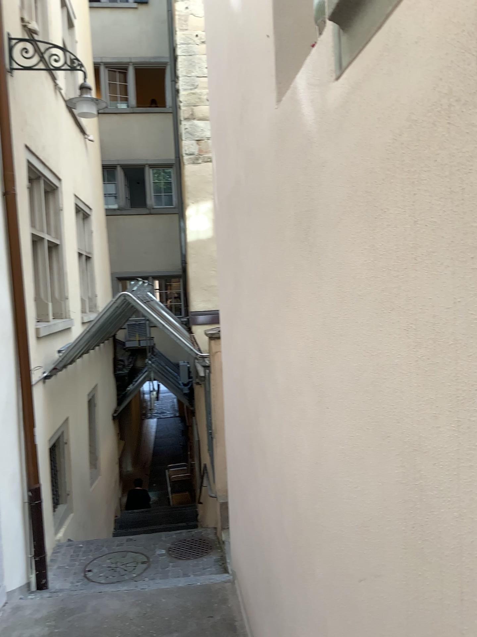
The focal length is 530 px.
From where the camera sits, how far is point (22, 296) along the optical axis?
4.60 meters

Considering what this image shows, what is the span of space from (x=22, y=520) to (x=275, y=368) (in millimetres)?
3195

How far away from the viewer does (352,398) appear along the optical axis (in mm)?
1231

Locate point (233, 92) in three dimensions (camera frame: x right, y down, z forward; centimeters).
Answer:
(-3, -119, 281)

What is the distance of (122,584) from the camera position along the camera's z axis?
431 cm

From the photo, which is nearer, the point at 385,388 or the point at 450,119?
the point at 450,119

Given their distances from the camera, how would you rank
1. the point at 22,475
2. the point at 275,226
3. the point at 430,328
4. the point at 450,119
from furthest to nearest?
the point at 22,475
the point at 275,226
the point at 430,328
the point at 450,119

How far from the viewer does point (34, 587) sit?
423 centimetres

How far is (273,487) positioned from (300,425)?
26.3 inches

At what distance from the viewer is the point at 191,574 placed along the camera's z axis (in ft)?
14.6

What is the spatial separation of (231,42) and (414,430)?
2.53 metres

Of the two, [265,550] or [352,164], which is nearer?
[352,164]

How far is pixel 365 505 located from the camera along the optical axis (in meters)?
1.18

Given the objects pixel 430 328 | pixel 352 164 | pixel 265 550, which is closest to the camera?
pixel 430 328

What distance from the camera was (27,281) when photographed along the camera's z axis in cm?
476

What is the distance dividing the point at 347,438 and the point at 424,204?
0.65m

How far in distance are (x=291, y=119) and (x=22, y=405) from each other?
3683 mm

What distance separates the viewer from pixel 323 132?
4.36 feet

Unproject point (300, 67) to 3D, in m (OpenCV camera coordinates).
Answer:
(0.20, -0.80, 1.70)

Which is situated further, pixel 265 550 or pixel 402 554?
pixel 265 550

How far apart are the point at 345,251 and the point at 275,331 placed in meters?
0.86

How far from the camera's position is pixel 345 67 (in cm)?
115

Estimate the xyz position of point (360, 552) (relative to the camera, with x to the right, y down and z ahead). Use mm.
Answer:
(279, 544, 1227)
